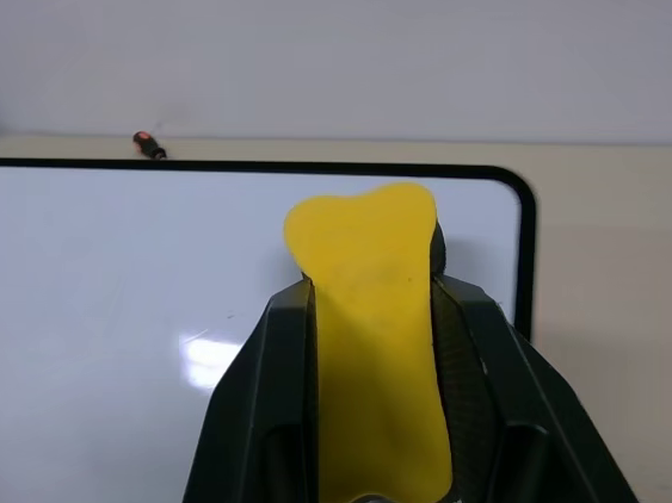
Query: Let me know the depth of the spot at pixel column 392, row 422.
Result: 3.5 in from the camera.
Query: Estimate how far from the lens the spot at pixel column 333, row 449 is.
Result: Depth: 3.4 in.
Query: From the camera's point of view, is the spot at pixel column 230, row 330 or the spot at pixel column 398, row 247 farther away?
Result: That's the spot at pixel column 230, row 330.
